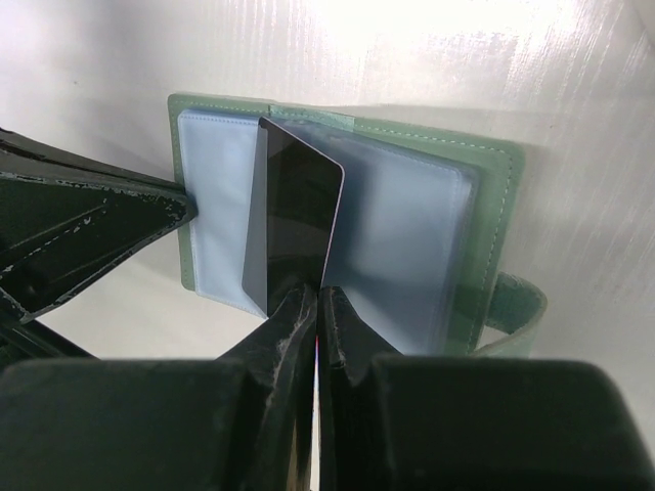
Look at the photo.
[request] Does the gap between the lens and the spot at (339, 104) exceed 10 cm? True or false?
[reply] true
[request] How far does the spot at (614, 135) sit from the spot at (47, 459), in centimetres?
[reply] Estimated: 14.6 cm.
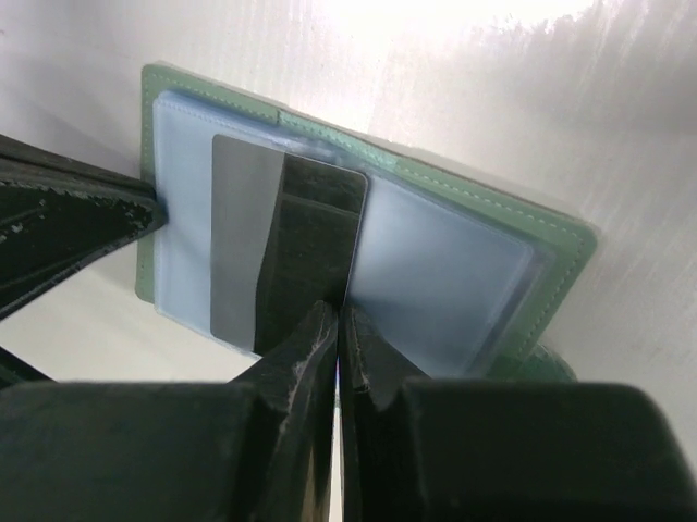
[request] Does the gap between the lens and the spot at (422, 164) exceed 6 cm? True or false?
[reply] true
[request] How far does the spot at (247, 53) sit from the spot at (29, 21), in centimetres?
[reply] Estimated: 10.4 cm.
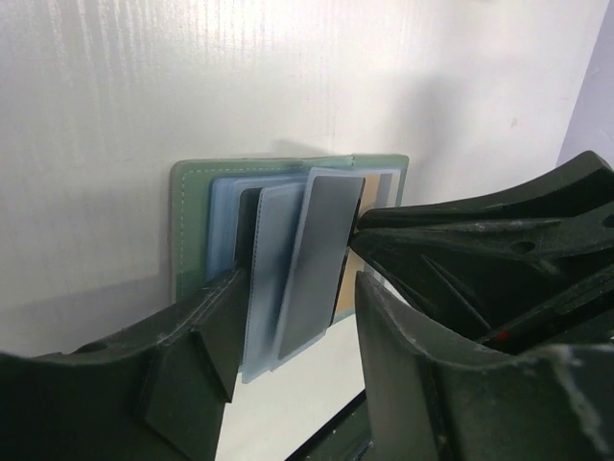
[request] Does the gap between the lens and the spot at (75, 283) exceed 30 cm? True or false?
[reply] false
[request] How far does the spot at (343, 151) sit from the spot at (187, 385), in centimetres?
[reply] Estimated: 14.1 cm.
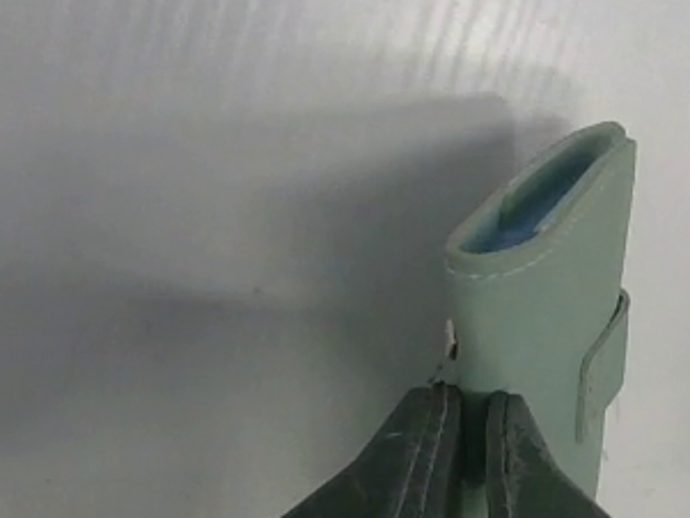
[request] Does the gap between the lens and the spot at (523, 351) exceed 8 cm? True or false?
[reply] true
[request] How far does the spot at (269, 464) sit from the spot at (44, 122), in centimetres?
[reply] Estimated: 8.5 cm.
